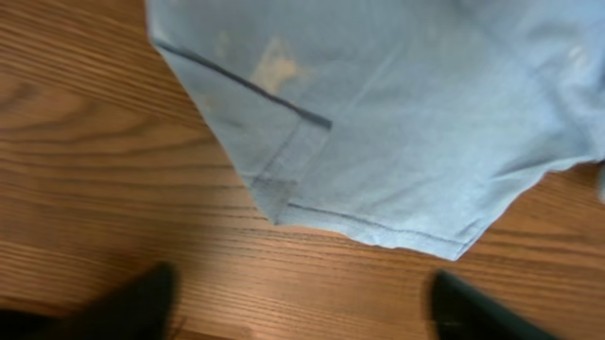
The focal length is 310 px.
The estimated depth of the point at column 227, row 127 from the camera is 15.8 centimetres.
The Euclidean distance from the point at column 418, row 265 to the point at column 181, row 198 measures 15.8 centimetres.
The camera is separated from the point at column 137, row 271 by 21.7 centimetres.
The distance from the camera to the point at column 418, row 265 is 20.4 centimetres.
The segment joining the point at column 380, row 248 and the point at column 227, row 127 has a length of 12.1 centimetres.
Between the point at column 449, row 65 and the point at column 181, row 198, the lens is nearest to the point at column 449, row 65.
